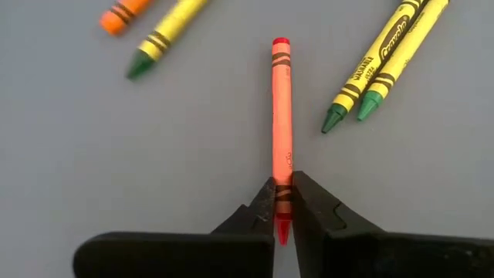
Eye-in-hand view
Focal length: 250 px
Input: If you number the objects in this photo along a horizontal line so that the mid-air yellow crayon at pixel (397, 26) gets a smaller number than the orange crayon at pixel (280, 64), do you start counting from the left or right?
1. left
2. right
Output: 2
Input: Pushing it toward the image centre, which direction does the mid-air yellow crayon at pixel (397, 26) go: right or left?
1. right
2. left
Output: 2
